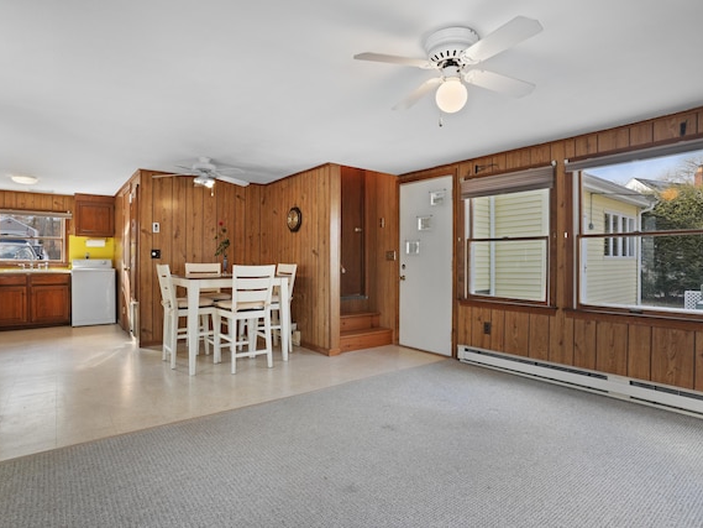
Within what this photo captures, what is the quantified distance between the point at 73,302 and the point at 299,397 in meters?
5.35

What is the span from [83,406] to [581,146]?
4735 mm

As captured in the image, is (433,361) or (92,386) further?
(433,361)

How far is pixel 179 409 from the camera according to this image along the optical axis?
9.78 feet

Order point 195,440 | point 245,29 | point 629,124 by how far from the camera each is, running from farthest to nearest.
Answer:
1. point 629,124
2. point 195,440
3. point 245,29

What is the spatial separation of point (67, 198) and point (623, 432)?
28.6 feet

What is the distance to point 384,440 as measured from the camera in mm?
2501

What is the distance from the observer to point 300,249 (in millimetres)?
5317

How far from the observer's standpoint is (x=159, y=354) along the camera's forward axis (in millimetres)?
4746

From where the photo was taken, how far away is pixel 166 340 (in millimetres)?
4482

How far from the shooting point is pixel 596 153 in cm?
351

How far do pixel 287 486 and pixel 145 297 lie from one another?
404 cm

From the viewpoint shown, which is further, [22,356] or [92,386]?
[22,356]

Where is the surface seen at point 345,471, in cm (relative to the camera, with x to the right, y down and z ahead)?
(-3, 112, 213)

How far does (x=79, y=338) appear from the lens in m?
5.70

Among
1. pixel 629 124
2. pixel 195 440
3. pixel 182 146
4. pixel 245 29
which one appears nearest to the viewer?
pixel 245 29

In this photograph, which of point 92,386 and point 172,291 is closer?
point 92,386

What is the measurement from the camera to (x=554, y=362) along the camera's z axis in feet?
12.3

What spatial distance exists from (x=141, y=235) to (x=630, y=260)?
5452 mm

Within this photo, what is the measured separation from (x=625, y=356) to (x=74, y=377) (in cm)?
497

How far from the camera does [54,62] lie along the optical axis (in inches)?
92.2

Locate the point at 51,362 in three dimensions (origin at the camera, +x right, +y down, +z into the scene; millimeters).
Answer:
(-3290, 1082, 4304)

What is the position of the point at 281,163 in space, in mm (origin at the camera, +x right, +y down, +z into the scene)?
(-862, -1223, 4816)
